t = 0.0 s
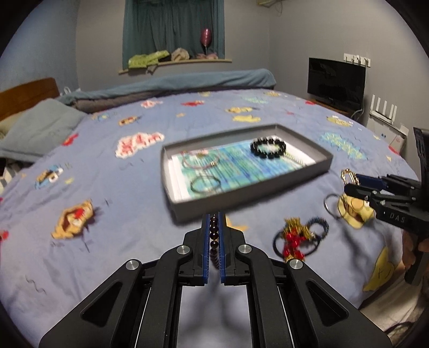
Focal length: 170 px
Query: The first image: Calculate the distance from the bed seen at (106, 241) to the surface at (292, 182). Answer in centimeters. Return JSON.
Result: {"answer_cm": 28.3}
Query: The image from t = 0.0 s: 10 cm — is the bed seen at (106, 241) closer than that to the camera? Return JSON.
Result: {"answer": false}
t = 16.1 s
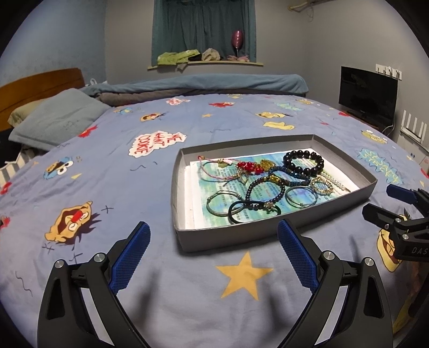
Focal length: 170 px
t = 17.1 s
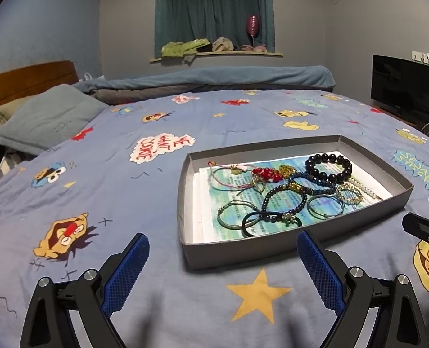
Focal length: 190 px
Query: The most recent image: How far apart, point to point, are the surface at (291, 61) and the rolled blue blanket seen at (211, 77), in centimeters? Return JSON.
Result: {"answer_cm": 157.8}
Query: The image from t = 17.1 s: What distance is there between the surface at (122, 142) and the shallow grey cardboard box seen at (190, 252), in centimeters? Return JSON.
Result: {"answer_cm": 43.1}
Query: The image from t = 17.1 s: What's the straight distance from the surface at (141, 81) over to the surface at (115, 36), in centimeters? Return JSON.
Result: {"answer_cm": 145.4}
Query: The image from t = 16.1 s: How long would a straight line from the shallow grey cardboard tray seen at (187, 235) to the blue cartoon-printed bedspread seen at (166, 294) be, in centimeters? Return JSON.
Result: {"answer_cm": 6.1}
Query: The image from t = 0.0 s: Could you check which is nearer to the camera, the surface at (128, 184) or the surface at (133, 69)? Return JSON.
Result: {"answer": "surface at (128, 184)"}
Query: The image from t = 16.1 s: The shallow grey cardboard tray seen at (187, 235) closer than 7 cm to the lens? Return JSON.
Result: {"answer": false}
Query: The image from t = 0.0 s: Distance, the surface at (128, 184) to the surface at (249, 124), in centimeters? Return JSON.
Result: {"answer_cm": 39.3}
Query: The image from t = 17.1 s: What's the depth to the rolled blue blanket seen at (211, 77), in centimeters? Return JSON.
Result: {"answer_cm": 109.2}
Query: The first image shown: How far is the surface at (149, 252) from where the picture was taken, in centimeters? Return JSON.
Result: {"answer_cm": 16.9}
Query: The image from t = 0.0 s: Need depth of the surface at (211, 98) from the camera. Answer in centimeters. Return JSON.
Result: {"answer_cm": 86.6}
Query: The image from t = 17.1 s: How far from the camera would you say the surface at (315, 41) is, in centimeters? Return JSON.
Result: {"answer_cm": 179.4}
